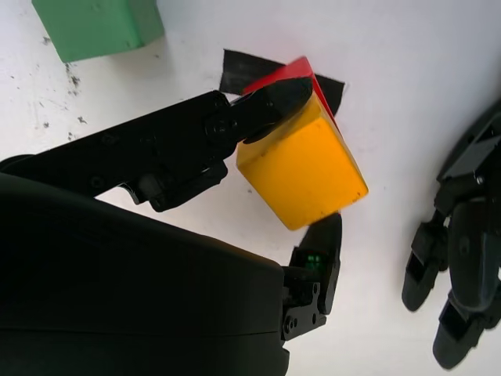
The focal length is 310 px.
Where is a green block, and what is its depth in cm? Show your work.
Position in the image: (86, 29)
Opposite edges: (47, 31), (163, 31)
Apparent size = 163 - 47 = 116 px
Actual size ≈ 6.3 cm
Depth = focal length × actual size / apparent size = 310 × 6.3 / 116 = 16.8 cm
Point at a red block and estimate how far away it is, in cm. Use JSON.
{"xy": [300, 68], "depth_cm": 18.9}
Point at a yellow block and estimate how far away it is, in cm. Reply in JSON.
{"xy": [310, 176], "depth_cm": 14.2}
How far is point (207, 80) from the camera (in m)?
0.22
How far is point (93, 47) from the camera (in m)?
0.16
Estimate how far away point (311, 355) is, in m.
0.41
